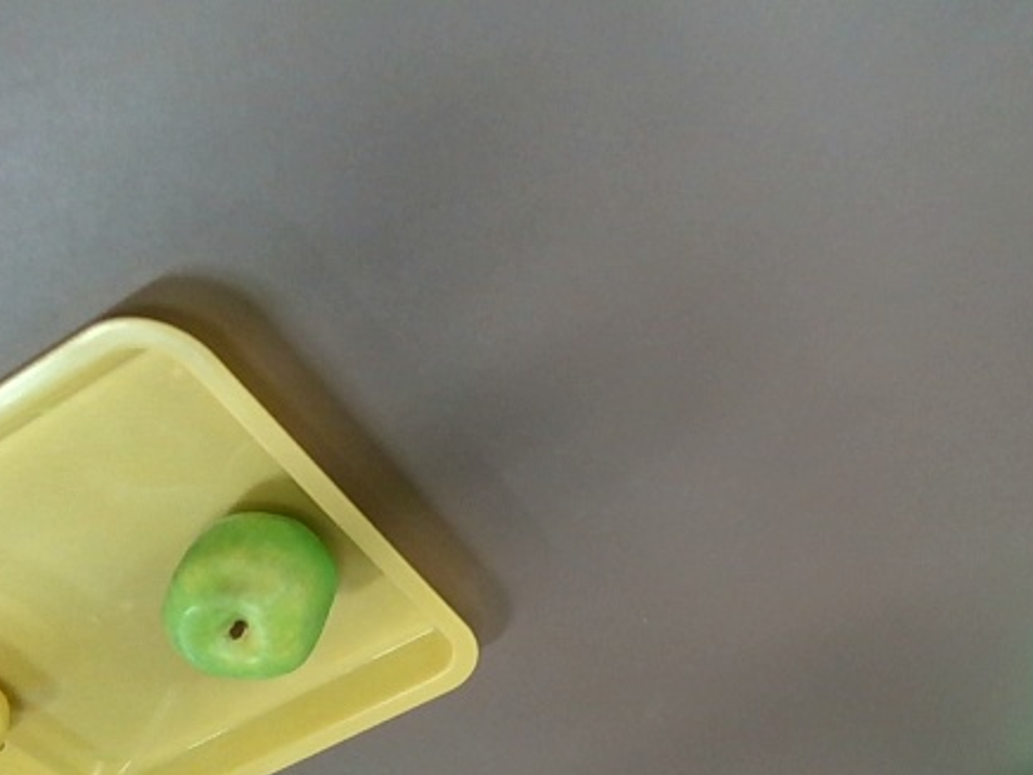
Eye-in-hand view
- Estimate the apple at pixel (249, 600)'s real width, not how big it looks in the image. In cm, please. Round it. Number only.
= 7
